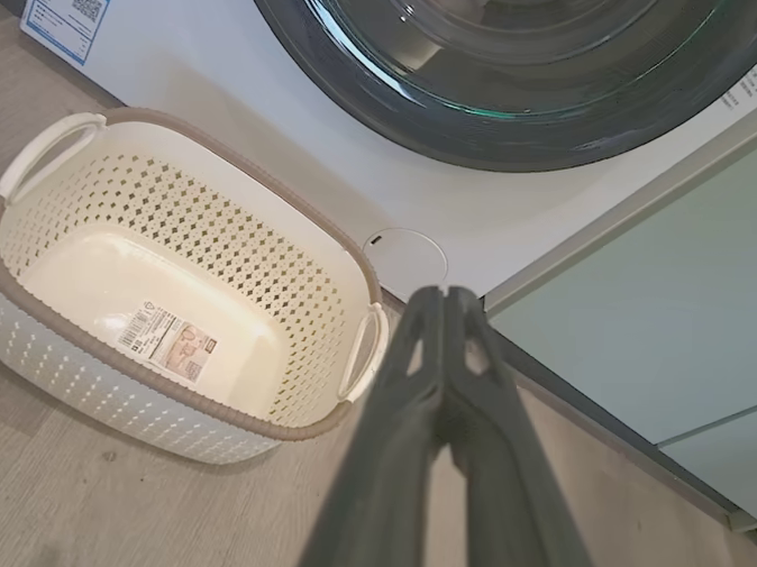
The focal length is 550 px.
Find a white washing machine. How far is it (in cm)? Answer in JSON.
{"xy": [465, 30], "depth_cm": 51.3}
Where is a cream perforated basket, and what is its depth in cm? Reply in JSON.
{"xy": [155, 252], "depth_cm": 56.9}
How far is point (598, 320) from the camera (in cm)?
74.5
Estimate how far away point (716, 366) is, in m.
0.780
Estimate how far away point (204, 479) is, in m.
0.490
